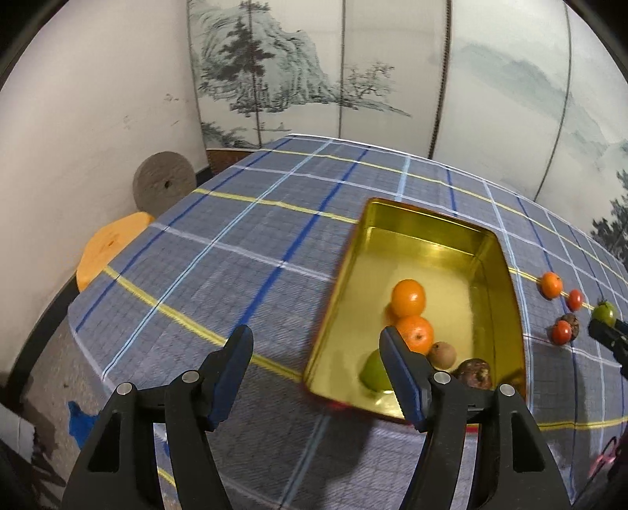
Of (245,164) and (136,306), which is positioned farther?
(245,164)

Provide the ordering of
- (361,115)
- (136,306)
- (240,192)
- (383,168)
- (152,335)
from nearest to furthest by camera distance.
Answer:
(152,335)
(136,306)
(240,192)
(383,168)
(361,115)

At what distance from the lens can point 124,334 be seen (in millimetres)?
193

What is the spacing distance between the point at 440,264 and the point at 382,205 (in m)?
0.102

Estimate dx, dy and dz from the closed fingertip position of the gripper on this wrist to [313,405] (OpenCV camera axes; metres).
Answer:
(-0.001, 0.074, 0.033)

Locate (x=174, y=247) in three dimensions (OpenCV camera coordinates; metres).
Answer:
(-0.190, -0.025, 0.287)

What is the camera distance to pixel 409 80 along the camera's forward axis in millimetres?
647

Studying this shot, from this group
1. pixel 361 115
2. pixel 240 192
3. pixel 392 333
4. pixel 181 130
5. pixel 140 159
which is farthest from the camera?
pixel 181 130

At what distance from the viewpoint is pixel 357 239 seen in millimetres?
249

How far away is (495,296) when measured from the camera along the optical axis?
0.694 ft

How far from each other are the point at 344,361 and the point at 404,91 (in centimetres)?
95.1

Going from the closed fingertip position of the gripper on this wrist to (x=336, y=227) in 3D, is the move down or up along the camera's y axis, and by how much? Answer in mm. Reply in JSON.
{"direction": "up", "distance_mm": 84}

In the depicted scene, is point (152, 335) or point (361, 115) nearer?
point (152, 335)

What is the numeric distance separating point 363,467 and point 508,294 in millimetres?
206

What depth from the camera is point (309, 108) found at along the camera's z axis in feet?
3.342

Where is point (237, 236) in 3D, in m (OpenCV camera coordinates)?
(-0.101, -0.038, 0.300)

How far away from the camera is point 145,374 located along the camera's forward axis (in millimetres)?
166

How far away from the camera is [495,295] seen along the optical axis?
0.211 m

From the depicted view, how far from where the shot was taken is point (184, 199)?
374mm

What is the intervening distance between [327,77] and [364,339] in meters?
1.152

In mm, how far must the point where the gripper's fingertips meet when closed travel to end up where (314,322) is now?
88

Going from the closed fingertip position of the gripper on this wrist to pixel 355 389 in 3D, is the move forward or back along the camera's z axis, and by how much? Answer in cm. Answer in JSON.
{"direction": "forward", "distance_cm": 4.1}

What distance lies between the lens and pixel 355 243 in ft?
0.784

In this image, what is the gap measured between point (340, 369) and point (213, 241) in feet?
0.729

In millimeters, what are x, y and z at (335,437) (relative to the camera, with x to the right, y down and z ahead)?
(15, 128, 146)

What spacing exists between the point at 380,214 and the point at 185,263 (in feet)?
0.816
